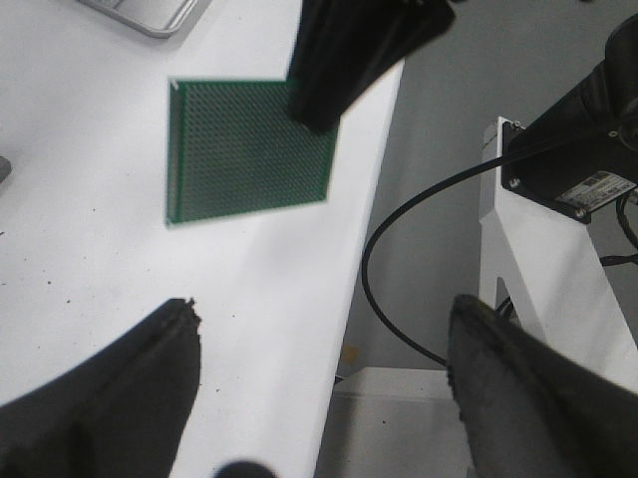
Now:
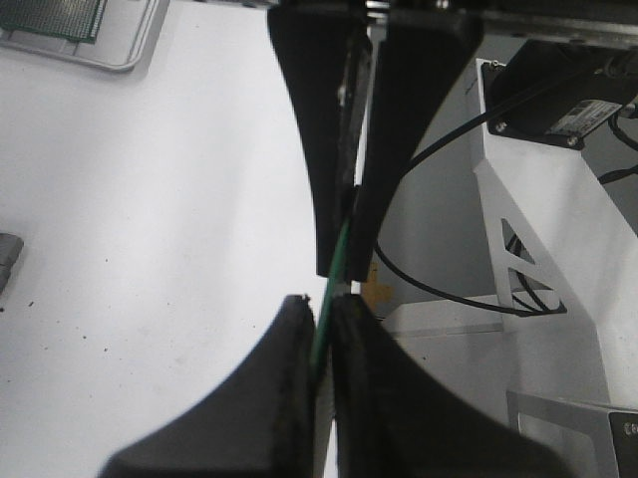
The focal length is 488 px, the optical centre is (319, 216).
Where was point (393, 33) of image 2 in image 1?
moved
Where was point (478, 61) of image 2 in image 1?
[500, 119]
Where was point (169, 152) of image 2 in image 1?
hidden
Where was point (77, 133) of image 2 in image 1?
[96, 81]
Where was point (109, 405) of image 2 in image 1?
[56, 362]
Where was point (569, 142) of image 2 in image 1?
[577, 214]
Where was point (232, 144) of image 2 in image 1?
hidden
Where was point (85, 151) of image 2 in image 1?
[100, 100]
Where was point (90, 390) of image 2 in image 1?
[39, 340]
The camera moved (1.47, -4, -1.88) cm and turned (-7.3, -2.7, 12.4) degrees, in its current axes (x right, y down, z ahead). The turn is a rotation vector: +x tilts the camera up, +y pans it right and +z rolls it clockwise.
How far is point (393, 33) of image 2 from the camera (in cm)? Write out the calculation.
Match in image 1: it moved, so can't triangulate
Depth ≈ 10.8 cm
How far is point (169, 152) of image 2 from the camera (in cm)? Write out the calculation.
Match in image 1: hidden, so can't triangulate
Depth ≈ 34.5 cm
